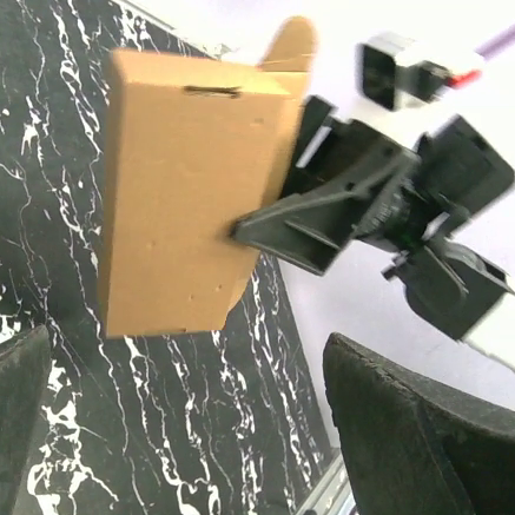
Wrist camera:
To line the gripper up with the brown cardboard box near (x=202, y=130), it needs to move 0.8 cm to the right.
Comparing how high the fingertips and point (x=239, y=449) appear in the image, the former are higher.
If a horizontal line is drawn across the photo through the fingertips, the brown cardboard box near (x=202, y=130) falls above it.
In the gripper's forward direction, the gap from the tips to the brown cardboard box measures 14.5 cm.
